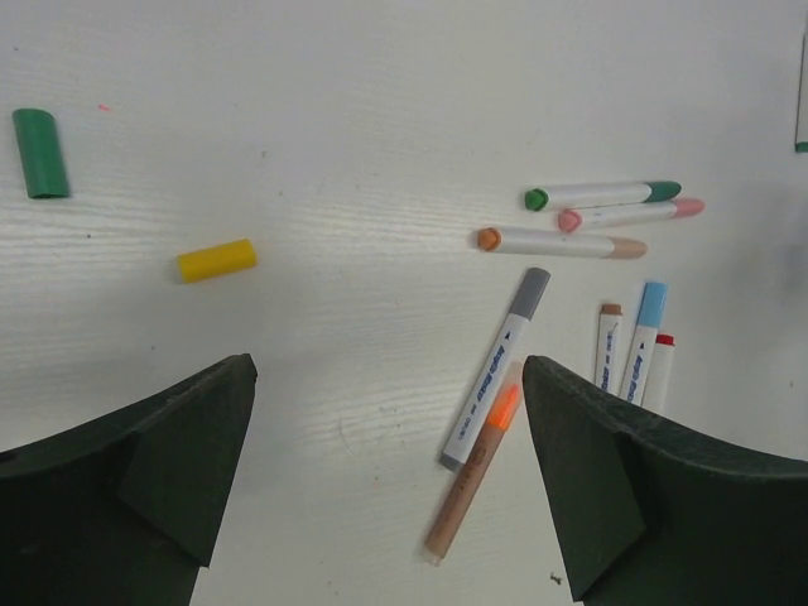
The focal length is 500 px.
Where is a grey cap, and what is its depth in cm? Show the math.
Pixel: (534, 283)
Edge pixels: (520, 314), (540, 269)
Size in pixels = √((540 − 520)² + (314 − 269)²) = 49 px
Actual size ≈ 2.8 cm
Distance = focal length × actual size ÷ size in pixels = 500 × 2.8 ÷ 49 = 28.6 cm
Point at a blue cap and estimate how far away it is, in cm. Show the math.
Pixel: (652, 308)
Edge pixels: (648, 326), (657, 283)
Size in pixels = √((657 − 648)² + (326 − 283)²) = 44 px
Actual size ≈ 3.0 cm
Distance = focal length × actual size ÷ size in pixels = 500 × 3.0 ÷ 44 = 34.1 cm
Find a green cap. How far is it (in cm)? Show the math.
Pixel: (34, 125)
Edge pixels: (31, 109), (50, 197)
Size in pixels = √((50 − 31)² + (197 − 109)²) = 90 px
Actual size ≈ 3.2 cm
Distance = focal length × actual size ÷ size in pixels = 500 × 3.2 ÷ 90 = 17.8 cm
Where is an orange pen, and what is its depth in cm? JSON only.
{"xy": [506, 404], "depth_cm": 27.6}
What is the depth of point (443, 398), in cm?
26.4
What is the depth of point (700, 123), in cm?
34.0
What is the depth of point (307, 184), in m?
0.225
